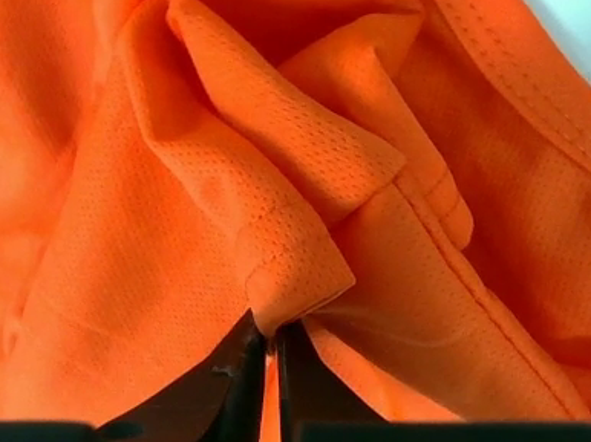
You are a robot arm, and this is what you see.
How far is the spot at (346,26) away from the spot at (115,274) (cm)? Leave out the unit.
9.3
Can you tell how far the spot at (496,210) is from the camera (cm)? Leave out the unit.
13.9
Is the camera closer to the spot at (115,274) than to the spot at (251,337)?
No
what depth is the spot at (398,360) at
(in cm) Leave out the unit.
14.2
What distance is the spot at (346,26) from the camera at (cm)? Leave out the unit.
13.4
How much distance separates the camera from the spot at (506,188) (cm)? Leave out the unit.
13.7
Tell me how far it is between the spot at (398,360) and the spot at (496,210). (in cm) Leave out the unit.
4.2
